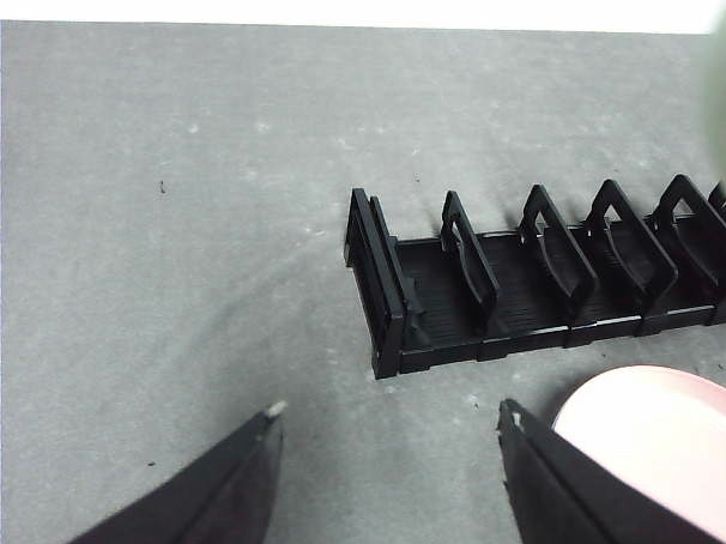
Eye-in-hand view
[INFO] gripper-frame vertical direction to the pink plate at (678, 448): down
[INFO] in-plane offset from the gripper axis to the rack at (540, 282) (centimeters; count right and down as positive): 12.3, 8.4
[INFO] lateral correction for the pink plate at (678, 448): right
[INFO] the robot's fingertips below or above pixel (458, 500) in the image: above
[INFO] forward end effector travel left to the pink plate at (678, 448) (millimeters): 225
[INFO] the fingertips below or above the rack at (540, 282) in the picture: below
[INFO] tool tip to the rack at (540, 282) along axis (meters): 0.324
